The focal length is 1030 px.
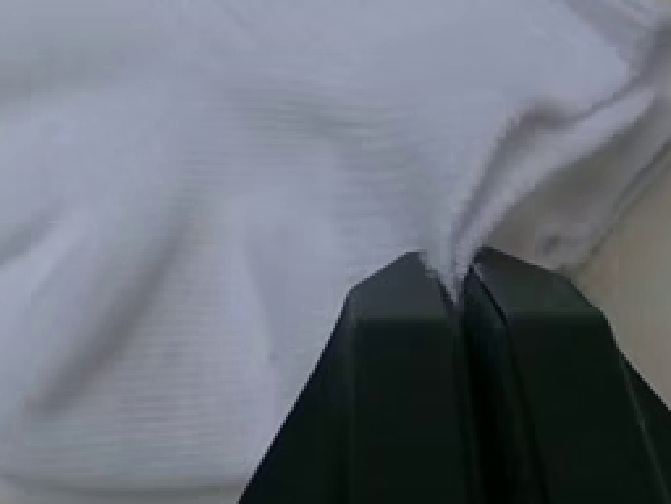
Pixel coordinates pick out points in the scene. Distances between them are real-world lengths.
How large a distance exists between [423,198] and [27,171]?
5.3cm

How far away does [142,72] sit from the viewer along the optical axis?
0.131 metres

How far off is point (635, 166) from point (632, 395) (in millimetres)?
58

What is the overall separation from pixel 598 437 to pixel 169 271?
0.211ft

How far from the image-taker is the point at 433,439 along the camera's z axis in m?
0.066

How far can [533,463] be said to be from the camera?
0.065 meters

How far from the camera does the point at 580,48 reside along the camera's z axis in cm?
11.6

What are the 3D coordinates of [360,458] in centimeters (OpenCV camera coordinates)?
(0.2, 1.3, 6.5)

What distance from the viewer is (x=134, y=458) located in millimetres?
116

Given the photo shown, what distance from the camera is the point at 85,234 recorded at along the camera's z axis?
0.394 feet

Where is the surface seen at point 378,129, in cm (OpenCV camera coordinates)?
(0.5, -1.4, 11.4)

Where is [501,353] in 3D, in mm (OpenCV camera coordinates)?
(12, 7, 73)

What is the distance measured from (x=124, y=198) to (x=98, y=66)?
0.023 m

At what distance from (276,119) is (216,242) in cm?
1.6

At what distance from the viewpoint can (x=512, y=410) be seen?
6.9 centimetres

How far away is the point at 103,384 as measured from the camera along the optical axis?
0.118 m

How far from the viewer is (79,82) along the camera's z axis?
0.134 metres

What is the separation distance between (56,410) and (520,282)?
0.195 feet
